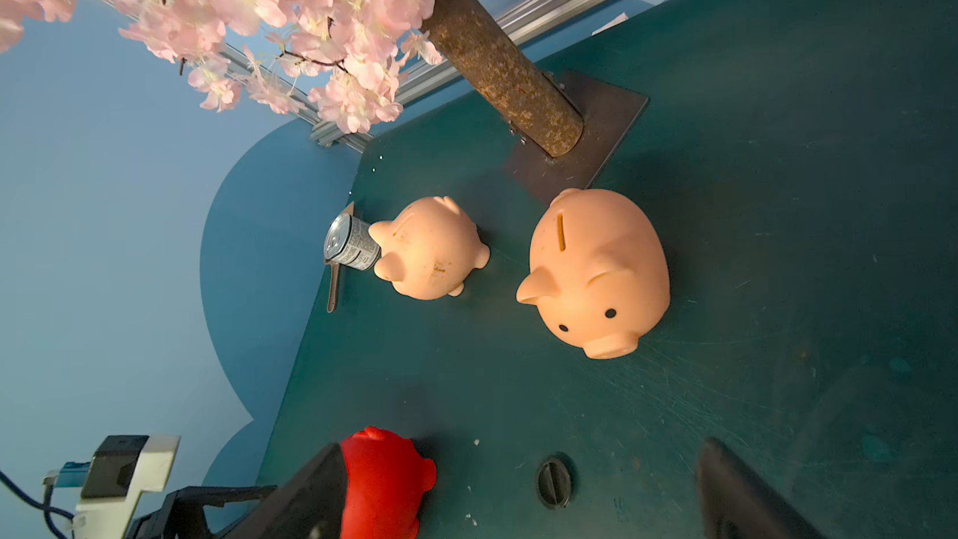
If the red piggy bank were picked up and set down right beside the pink pig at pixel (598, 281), would it have moved mostly toward the camera or away from the camera?

toward the camera

Would the pink pig need a longer hook than the red piggy bank to pull it in to the camera?

no

Counting pixel columns from the left edge, does the pink pig sit in a higher-numbered column than the red piggy bank?

yes

If the pink pig were pushed straight toward the red piggy bank, which way would it move from the camera's view, right or left?

left

